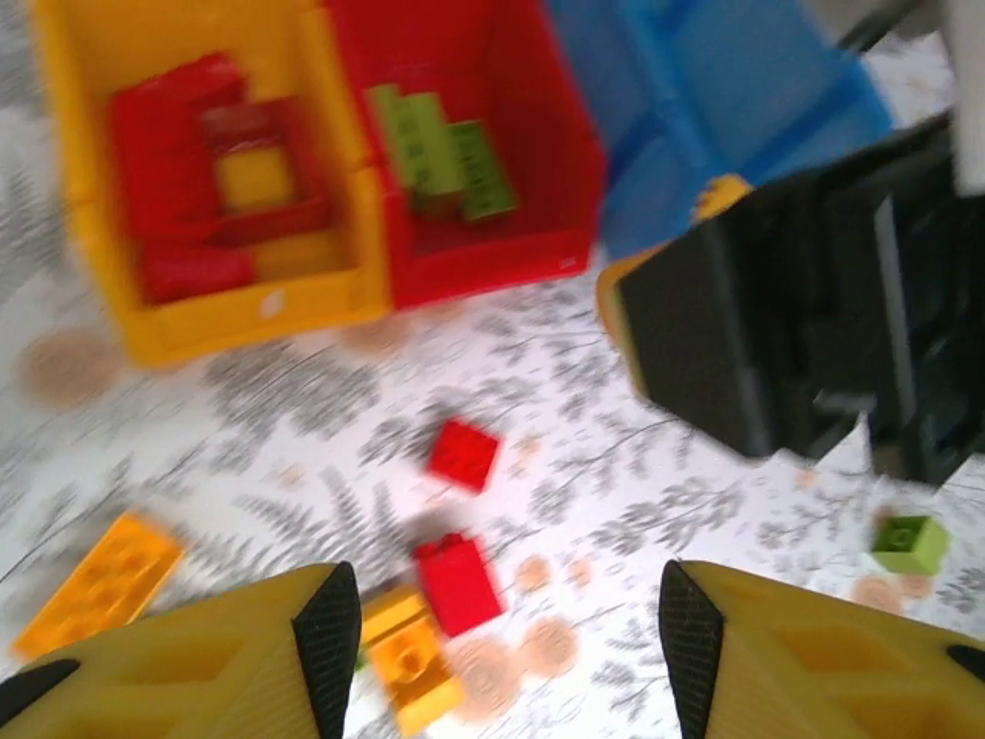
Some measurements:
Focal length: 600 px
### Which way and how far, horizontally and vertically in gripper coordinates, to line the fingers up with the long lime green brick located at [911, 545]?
9.9 inches to the right and 7.3 inches down.

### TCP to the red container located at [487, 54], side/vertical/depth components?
0.4 inches to the left, 3.4 inches up and 14.1 inches forward.

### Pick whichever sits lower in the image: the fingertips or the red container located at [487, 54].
The fingertips.

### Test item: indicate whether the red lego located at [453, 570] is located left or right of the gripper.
Left.

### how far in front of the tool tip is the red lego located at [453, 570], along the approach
5.6 inches.

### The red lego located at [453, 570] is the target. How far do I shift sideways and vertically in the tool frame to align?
0.9 inches to the left and 5.3 inches down.

